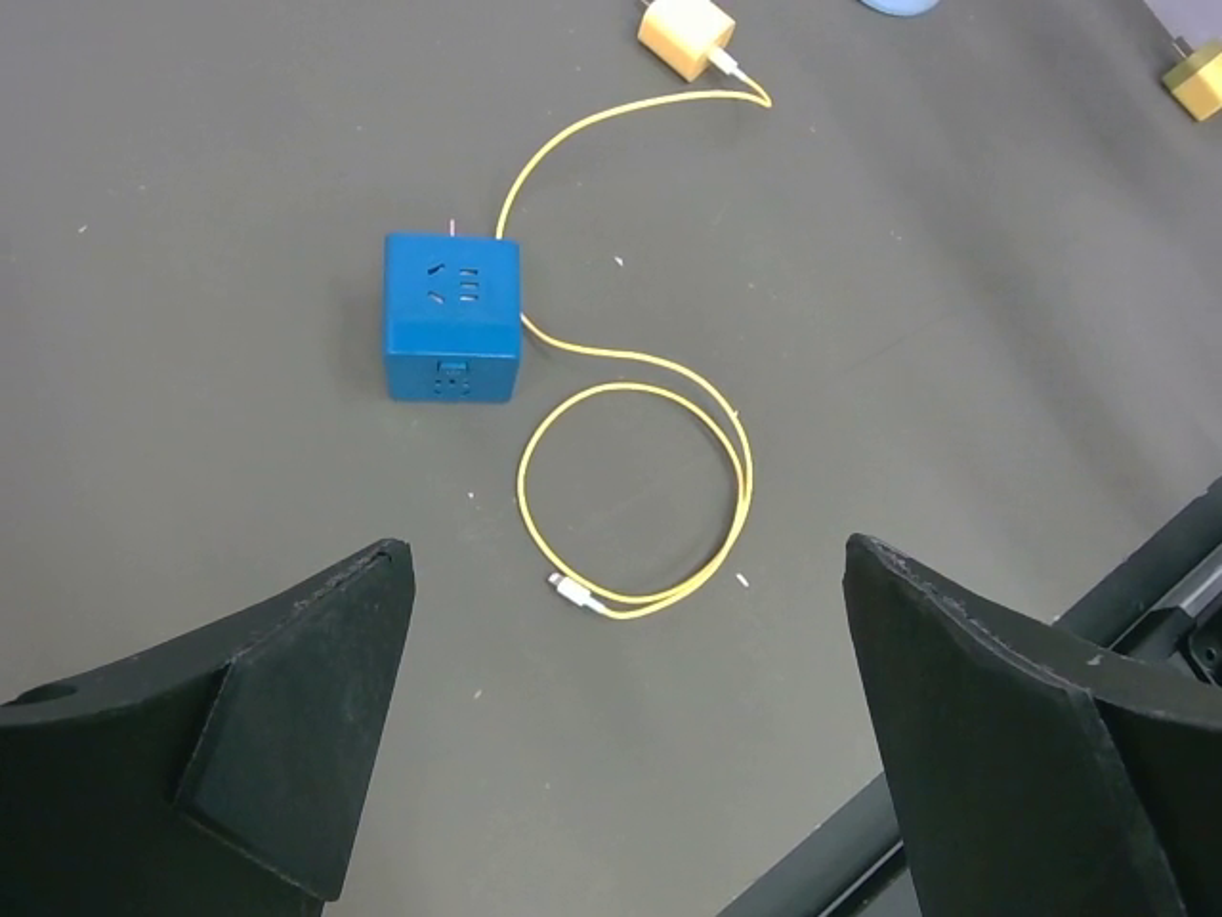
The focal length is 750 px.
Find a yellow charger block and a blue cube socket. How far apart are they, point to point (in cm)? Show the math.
Yellow charger block: at (680, 37), depth ~ 43.9 cm
Blue cube socket: at (451, 295), depth ~ 32.4 cm
Difference across the image ~ 20.9 cm
Depth difference = 43.9 - 32.4 = 11.5 cm
Straight-line distance = sqrt(difference across the image**2 + depth difference**2) = sqrt(20.9**2 + 11.5**2) = 23.9 cm
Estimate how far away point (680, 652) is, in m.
0.366
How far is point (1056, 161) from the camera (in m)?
0.516
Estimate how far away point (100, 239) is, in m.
0.355
